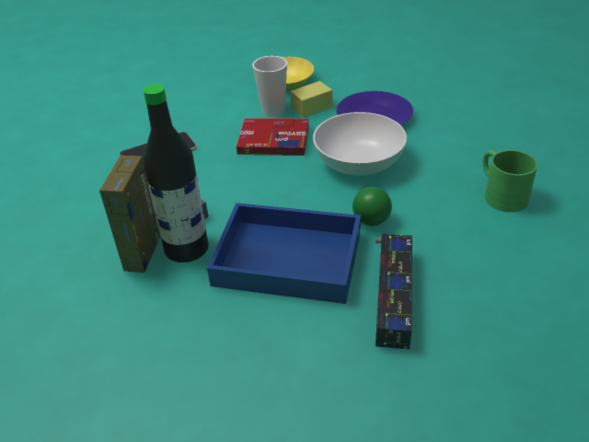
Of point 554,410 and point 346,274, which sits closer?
point 554,410

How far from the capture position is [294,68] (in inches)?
60.63

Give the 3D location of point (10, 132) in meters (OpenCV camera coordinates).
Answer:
(-0.627, -0.196, 1.406)

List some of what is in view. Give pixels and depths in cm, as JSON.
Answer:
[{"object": "bottle", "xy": [173, 183], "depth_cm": 95.9}, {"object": "mug", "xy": [508, 185], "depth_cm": 109.0}, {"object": "block", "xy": [311, 98], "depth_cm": 137.5}, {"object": "box", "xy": [131, 213], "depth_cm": 97.6}]

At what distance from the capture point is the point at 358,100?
4.646 ft

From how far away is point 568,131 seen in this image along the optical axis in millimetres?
1307

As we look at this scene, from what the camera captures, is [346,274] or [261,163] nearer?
[346,274]

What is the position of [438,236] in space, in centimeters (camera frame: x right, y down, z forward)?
(24.1, 2.5, 108.5)

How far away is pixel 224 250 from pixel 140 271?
5.56 inches

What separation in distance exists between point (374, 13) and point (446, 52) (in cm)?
30.0

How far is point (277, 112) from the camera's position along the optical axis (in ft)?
4.581

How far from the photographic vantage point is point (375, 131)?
128.7 centimetres

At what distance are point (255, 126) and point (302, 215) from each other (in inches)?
12.78

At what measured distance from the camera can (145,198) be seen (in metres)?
1.035

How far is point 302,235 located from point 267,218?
0.223 ft

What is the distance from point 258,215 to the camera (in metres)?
1.110

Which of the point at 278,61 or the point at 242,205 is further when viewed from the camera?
the point at 278,61

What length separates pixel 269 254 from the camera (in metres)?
1.064
